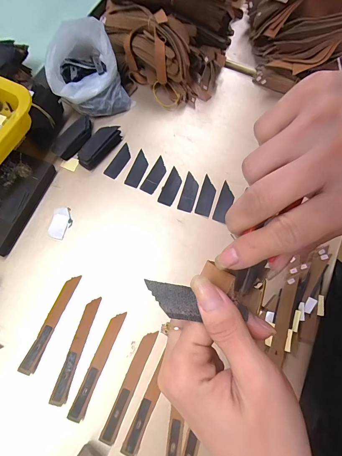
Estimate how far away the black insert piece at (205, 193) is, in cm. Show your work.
Endpoints: (207, 175), (196, 213)
True size ≈ 6.2 cm
Apparent size = sqrt((207 - 196)^2 + (213 - 175)^2) = 40 px
Focal length ≈ 270 px
Depth = focal length * true size / apparent size = 270 * 6.2 / 40 = 41.9 cm
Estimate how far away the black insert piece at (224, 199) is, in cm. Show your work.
Endpoints: (226, 181), (213, 219)
True size ≈ 6.3 cm
Apparent size = sqrt((226 - 213)^2 + (219 - 181)^2) = 40 px
Depth = focal length * true size / apparent size = 270 * 6.3 / 40 = 42.5 cm
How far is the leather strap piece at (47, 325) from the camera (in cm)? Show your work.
Endpoints: (72, 277), (24, 374)
True size ≈ 14.0 cm
Apparent size = sqrt((72 - 24)^2 + (374 - 277)^2) = 108 px
Depth = focal length * true size / apparent size = 270 * 14.0 / 108 = 35.0 cm
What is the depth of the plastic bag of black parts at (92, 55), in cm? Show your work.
Endpoints: (64, 21), (101, 117)
True size ≈ 16.9 cm
Apparent size = sqrt((101 - 64)^2 + (117 - 21)^2) = 103 px
Depth = focal length * true size / apparent size = 270 * 16.9 / 103 = 44.3 cm
